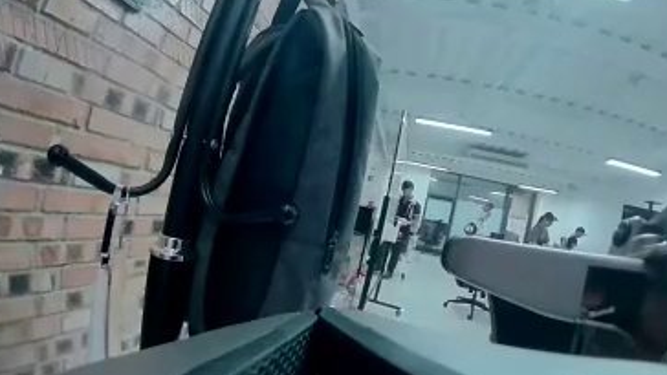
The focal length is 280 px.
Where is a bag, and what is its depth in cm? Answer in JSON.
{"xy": [292, 171], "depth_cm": 24.8}
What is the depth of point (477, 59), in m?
2.61
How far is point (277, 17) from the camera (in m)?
0.37
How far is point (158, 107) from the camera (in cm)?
64.4
